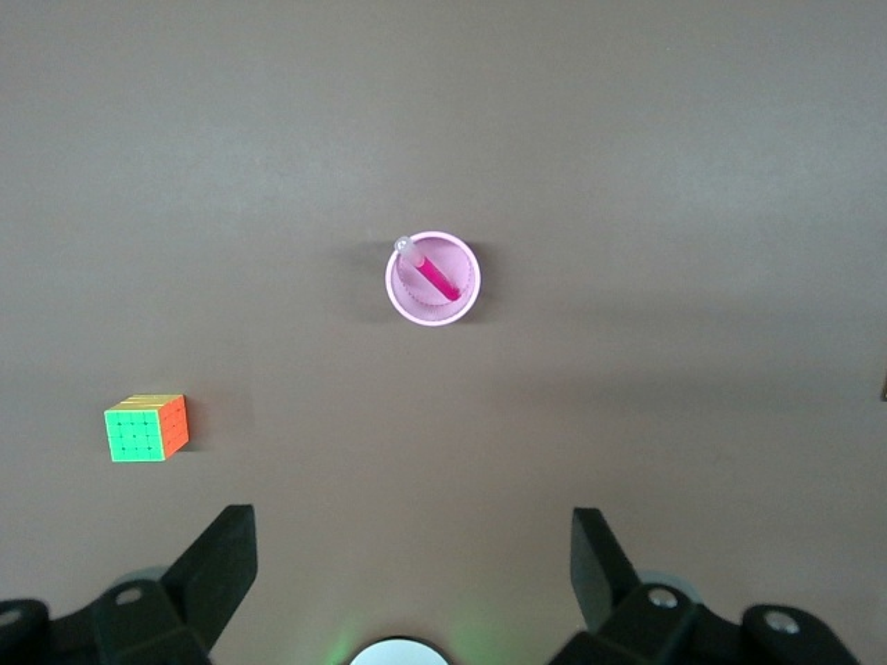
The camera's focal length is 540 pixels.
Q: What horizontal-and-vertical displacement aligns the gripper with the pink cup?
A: right 0.0 cm / up 12.1 cm
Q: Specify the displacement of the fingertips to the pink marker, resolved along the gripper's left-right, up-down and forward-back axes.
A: left 2.9 cm / up 11.8 cm / forward 34.0 cm
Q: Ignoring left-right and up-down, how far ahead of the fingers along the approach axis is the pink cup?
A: 43.3 cm
